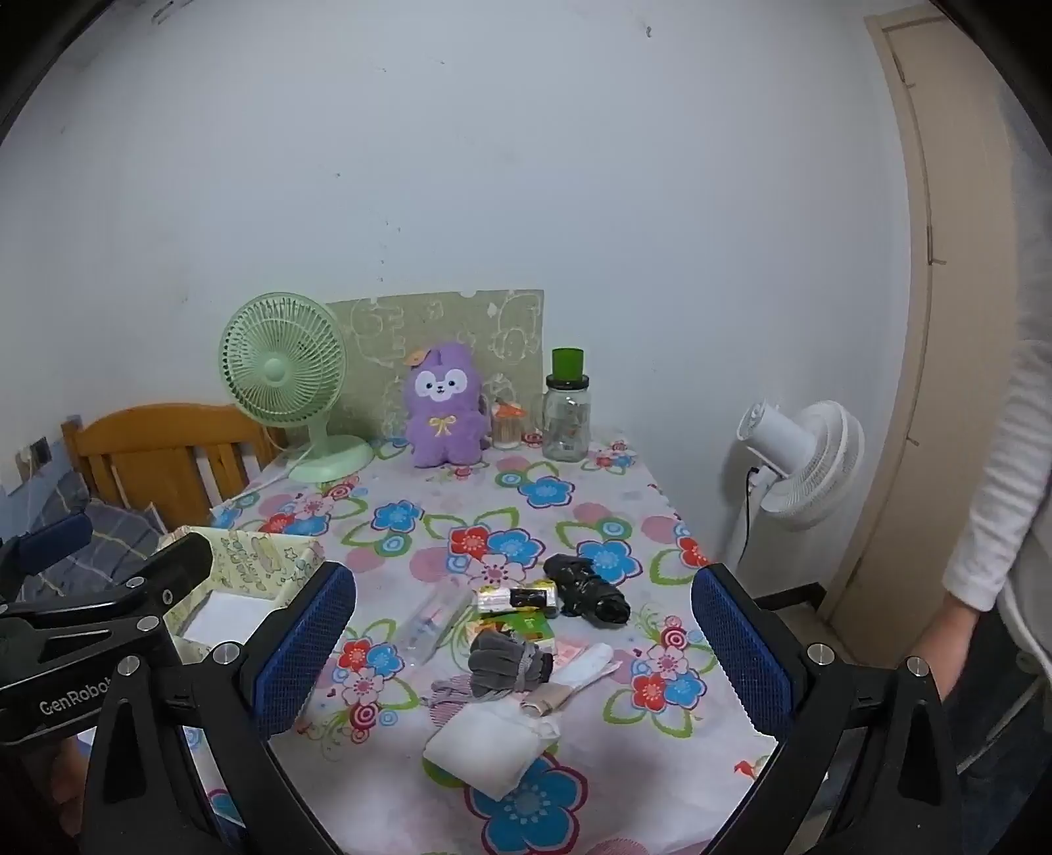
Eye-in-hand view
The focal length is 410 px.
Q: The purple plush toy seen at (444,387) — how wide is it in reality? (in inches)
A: 4.9 in
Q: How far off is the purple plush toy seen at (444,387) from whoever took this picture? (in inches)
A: 26.6 in
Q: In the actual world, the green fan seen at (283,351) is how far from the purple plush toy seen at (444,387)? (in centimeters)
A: 27.8 cm
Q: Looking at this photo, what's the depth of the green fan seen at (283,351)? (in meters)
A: 0.502 m
